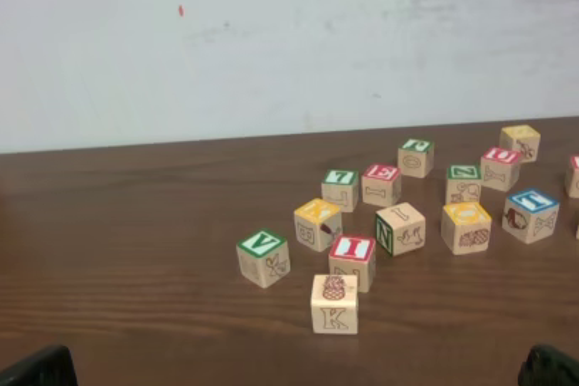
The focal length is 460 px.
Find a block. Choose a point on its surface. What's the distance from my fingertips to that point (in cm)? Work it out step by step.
Where the fingertips would meet: at (288, 372), depth ≈ 9.5 cm
Block: at (333, 301), depth ≈ 30.3 cm
Ahead = object depth − fingertip depth = 30.3 − 9.5 = 20.8 cm
Right of the fingertips ≈ 2.7 cm
Down from the fingertips ≈ 2.7 cm
Total distance = √(ahead² + right² + down²) = √(20.8² + 2.7² + 2.7²) = 21.1 cm
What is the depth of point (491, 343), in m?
0.297
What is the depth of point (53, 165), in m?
0.618
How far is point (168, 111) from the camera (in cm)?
62.6
